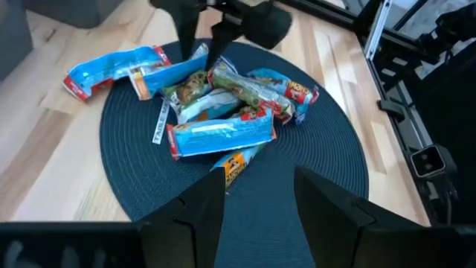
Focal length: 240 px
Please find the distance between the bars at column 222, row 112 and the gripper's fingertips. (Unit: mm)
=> 212
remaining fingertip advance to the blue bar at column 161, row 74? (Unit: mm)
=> 213
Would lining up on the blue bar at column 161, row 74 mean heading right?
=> Nope.
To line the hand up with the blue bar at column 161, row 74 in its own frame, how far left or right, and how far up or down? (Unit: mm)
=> 110 left, then 25 up
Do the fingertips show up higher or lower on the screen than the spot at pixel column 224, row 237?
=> Higher.
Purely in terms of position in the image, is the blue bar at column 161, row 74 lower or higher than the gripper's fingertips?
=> Higher.
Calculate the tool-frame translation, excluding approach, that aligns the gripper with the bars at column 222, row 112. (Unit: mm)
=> 33 left, then 21 down
